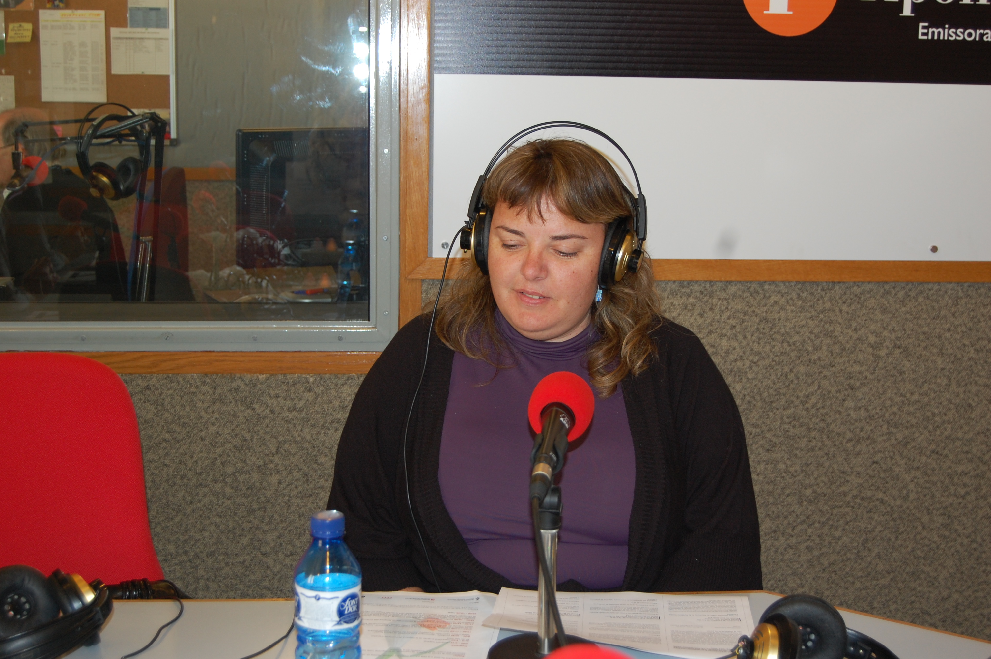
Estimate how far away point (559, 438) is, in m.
1.480
